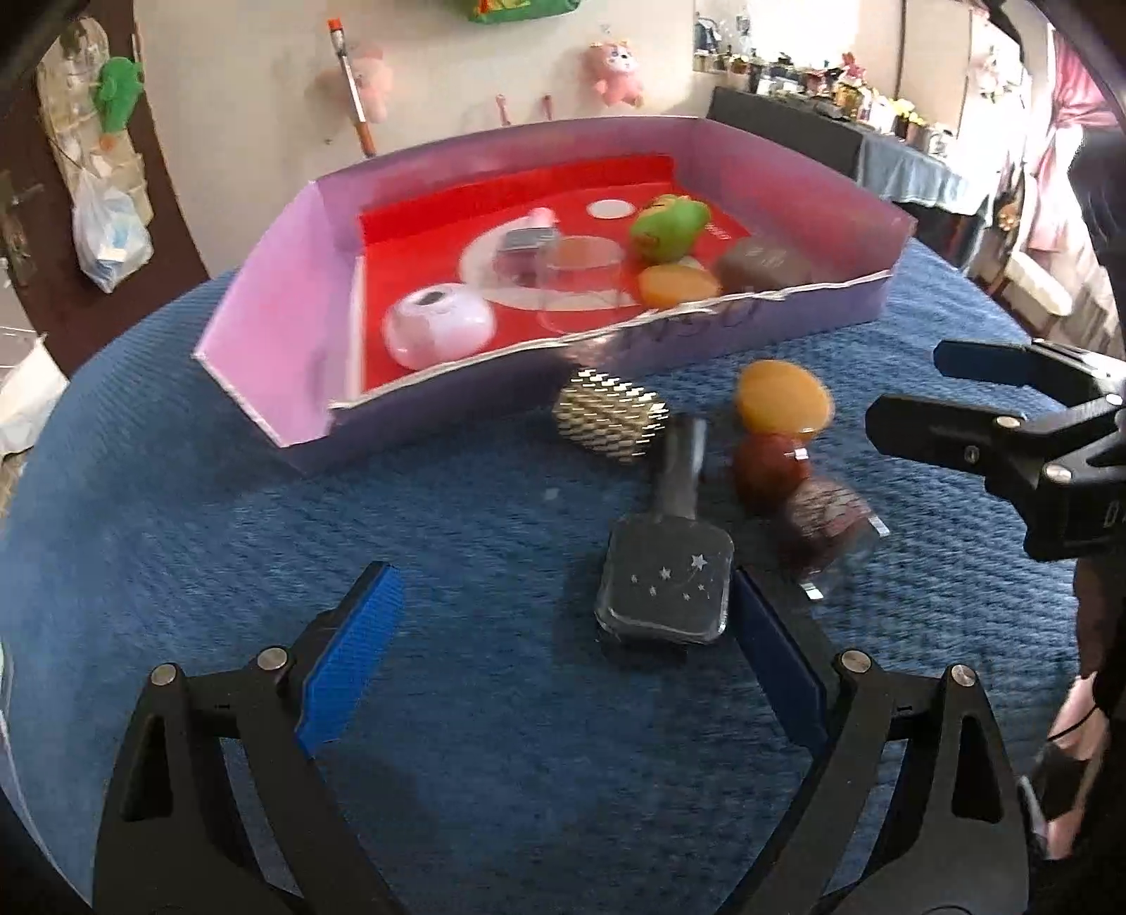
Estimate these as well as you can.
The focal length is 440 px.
Which edge of the photo, right or left, is the purple box at pixel [283, 366] nearer to?
left
If a bug swapped left and right in a detector, which object would it wrongly call the left one, the orange disc or the studded silver cylinder at pixel [608, 414]?
the orange disc
In the camera image, which way does the gripper travel when it goes straight from the white pod over to the red ball: right or left?
right
If the studded silver cylinder at pixel [608, 414] stays put and the white pod is nudged so they separate, which way is the white pod nudged, left or right, as the camera sees it?
left
Does moving the red ball to the image centre require decreasing its x-coordinate?
yes
If a level laser beam moves upward across the image from its bottom, which of the dark star-printed bottle at pixel [665, 588] or the white pod does it cross first?
the dark star-printed bottle
